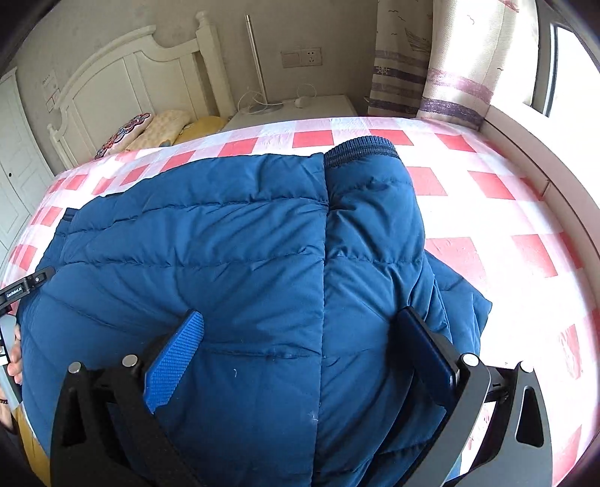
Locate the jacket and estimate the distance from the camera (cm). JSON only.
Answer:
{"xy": [225, 262], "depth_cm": 12.4}

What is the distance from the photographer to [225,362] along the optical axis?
9.8cm

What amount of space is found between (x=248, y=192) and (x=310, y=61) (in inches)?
39.39

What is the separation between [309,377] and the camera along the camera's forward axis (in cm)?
9.2

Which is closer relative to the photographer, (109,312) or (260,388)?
(260,388)

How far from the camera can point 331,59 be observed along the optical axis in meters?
0.76

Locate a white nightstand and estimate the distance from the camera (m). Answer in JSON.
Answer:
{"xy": [300, 108], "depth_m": 0.802}

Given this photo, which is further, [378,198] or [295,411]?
[378,198]

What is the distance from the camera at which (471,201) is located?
0.649ft

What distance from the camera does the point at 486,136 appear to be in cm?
29.6

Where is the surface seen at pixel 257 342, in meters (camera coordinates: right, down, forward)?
(-0.021, 0.045, 0.101)

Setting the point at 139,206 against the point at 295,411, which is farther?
the point at 139,206

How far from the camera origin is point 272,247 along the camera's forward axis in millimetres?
124

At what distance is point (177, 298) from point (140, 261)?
0.05 metres

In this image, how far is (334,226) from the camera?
0.417 feet

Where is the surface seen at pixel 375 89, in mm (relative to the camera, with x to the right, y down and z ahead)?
(240, -519, 601)

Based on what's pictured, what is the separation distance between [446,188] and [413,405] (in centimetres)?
22.0

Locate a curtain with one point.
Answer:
[431,63]

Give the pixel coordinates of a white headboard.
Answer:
[123,79]

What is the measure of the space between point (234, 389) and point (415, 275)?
0.11 meters

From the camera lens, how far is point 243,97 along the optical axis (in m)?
0.90
